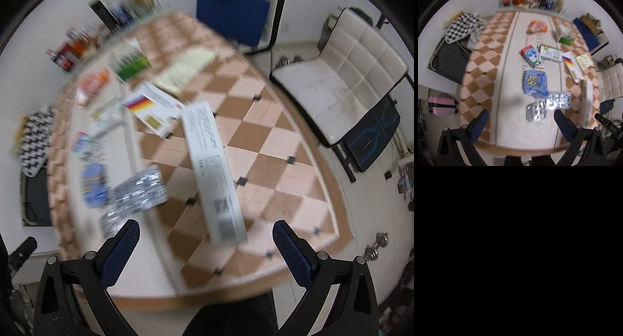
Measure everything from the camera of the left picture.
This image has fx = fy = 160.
Measured side to side, is the long white box seen at x=212, y=170 larger than 2.6 inches?
No
Along the viewing direction, how far away is the long white box seen at x=212, y=170, in inches? Just the number.
9.2
